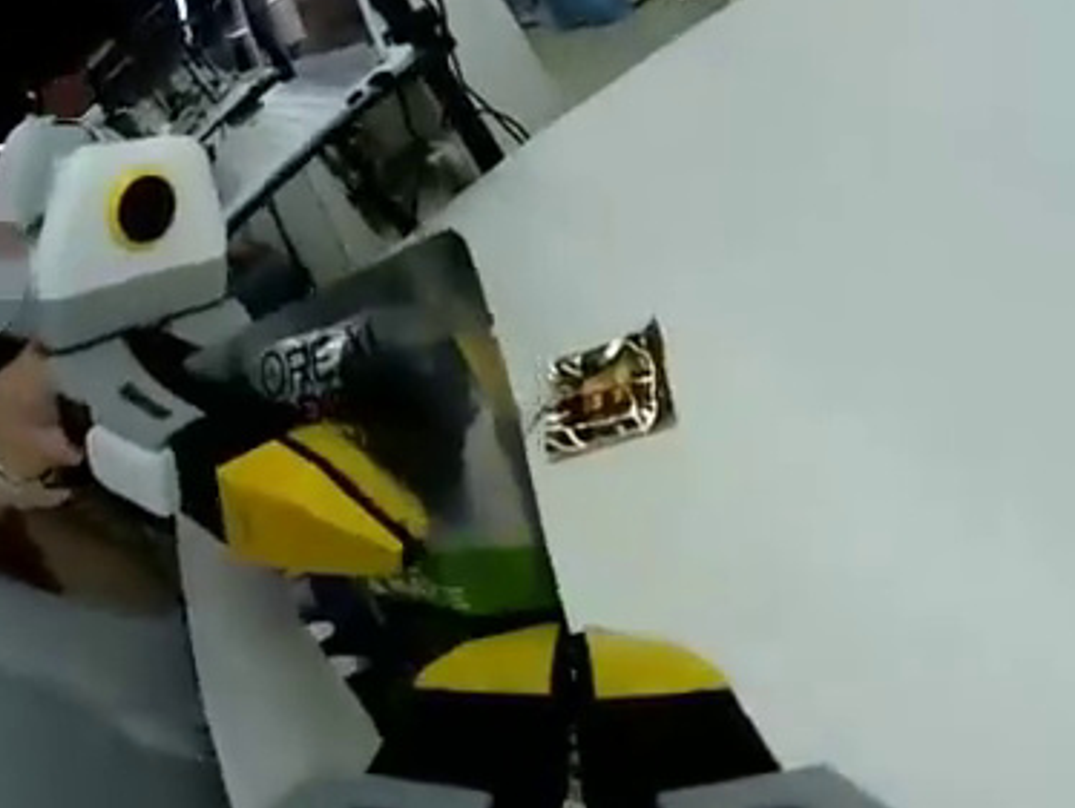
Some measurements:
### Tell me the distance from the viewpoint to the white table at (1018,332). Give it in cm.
20.7 cm

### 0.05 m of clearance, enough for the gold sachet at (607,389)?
No

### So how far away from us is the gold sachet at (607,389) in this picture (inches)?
11.3 in

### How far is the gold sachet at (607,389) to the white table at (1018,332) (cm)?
19.2 cm

